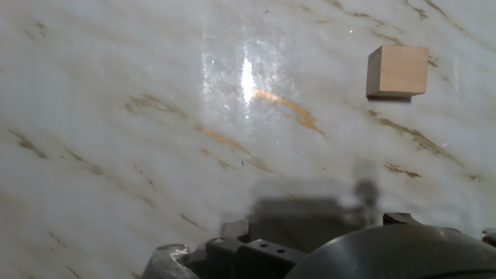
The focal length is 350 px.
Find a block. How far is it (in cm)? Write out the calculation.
Pixel: (397, 72)
Edge pixels: (368, 70), (426, 73)
Size in pixels = sqrt((426 - 368)^2 + (73 - 70)^2) = 58 px
True size ≈ 6.2 cm
Distance = focal length * true size / size in pixels = 350 * 6.2 / 58 = 37.4 cm
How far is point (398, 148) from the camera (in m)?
0.426
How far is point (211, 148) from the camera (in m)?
0.426
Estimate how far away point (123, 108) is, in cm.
42.5
